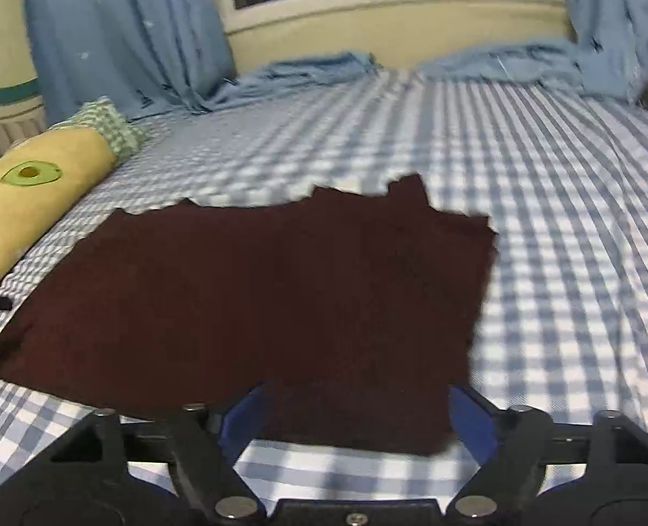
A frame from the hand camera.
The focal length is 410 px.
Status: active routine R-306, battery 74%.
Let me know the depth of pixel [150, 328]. approximately 37.3 cm
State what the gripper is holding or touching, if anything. The gripper's jaws are open and don't appear to be holding anything.
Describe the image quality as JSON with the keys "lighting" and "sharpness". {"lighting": "adequate indoor light", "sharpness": "slightly soft"}
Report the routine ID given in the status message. The active routine is R-306.
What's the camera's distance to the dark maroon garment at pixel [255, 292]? approximately 38.7 cm
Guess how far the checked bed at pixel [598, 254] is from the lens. approximately 33.2 cm
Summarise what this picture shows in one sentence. A dark maroon piece of fabric lies spread on a blue and white checked bed, with a yellow pillow to the left and an open gripper in the foreground.
